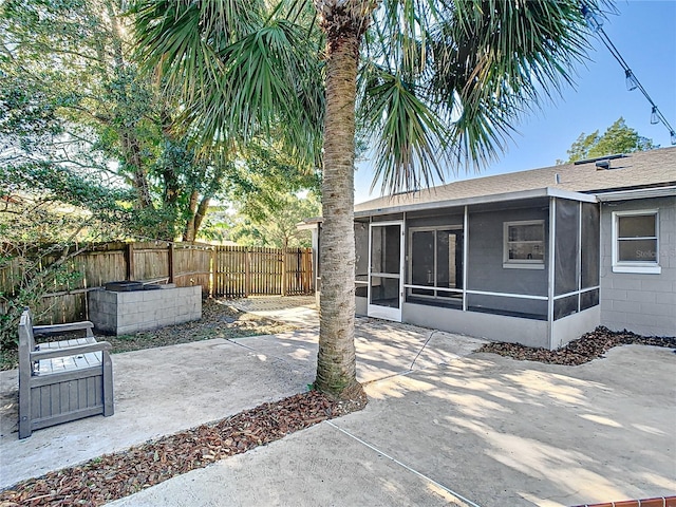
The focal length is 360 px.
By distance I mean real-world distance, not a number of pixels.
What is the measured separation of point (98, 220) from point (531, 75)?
7.36m

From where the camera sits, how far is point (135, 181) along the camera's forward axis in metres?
9.62

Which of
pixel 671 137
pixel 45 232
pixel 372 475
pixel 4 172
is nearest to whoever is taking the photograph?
pixel 372 475

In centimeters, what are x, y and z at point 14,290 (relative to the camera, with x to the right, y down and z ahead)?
(-550, 64, 612)

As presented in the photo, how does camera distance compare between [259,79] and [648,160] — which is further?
[648,160]

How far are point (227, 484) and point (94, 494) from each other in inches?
34.3

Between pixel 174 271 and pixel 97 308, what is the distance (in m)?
2.82

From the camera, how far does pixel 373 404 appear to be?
4016mm

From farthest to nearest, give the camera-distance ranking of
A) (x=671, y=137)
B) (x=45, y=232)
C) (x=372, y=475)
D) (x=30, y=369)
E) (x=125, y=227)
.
(x=671, y=137)
(x=125, y=227)
(x=45, y=232)
(x=30, y=369)
(x=372, y=475)

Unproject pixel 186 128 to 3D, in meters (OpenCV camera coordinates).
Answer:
(-2.45, -2.03, 5.84)

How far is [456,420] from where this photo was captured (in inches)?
143

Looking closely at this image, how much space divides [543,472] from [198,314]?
297 inches

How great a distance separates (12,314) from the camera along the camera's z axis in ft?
19.0

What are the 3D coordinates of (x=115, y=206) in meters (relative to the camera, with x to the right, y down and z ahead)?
(-4.21, -0.89, 6.82)

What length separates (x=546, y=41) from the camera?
14.1ft

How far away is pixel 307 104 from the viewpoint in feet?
16.6

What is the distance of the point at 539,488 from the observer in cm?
259

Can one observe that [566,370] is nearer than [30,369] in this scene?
No

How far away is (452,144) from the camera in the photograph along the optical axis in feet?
17.3

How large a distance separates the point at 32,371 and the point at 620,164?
1169 cm

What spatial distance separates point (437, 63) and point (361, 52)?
3.82ft

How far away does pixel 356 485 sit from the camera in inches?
102
